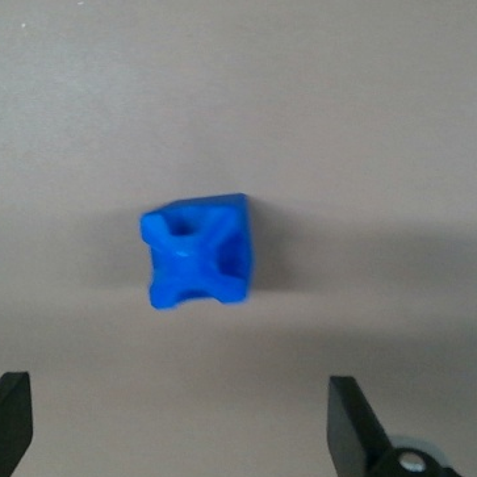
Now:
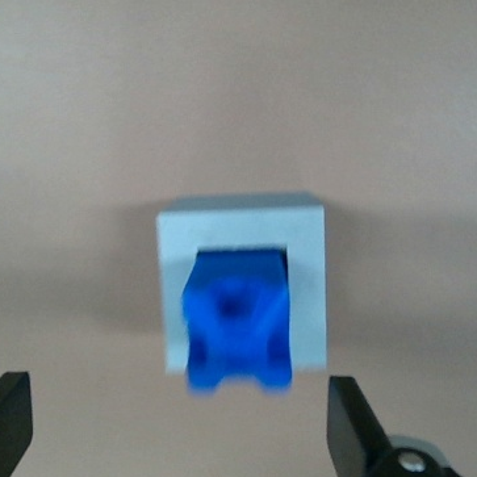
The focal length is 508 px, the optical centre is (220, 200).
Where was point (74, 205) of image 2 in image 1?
out of view
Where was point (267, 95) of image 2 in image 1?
out of view
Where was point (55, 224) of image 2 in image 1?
out of view
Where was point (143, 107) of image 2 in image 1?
out of view
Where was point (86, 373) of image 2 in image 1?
out of view
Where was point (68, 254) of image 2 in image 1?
out of view
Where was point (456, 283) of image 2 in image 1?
out of view
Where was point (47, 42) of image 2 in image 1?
out of view
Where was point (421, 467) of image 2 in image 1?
on the gripper
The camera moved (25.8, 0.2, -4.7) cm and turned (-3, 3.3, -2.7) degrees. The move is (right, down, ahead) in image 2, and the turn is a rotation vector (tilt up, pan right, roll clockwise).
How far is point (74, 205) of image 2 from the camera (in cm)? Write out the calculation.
Same point in image 1: out of view, so can't triangulate
Estimated depth ≈ 35.3 cm
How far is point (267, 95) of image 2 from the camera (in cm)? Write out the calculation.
Same point in image 1: out of view, so can't triangulate
Estimated depth ≈ 33.9 cm
